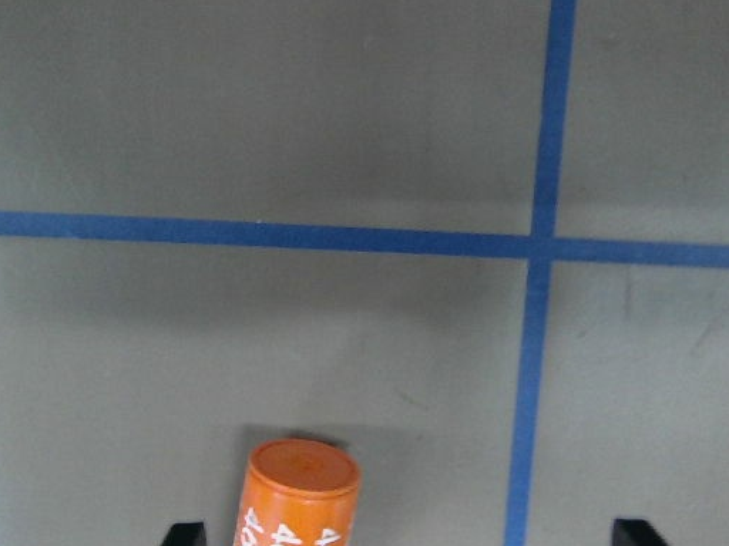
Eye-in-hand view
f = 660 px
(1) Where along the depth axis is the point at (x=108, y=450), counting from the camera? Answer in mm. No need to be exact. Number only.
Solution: 280
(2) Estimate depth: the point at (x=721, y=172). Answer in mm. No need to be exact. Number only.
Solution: 271
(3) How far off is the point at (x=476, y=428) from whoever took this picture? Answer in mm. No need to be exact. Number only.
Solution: 285
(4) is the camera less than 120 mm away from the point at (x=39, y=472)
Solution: no
